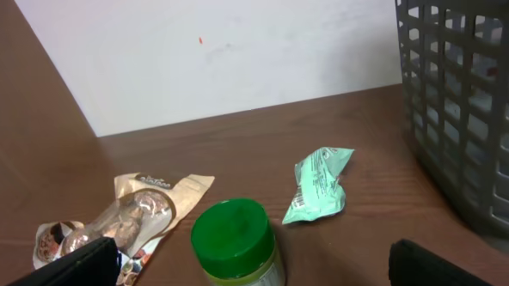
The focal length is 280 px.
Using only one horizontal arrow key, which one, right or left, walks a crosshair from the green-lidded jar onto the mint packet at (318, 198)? right
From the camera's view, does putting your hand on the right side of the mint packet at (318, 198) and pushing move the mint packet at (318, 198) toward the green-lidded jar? yes
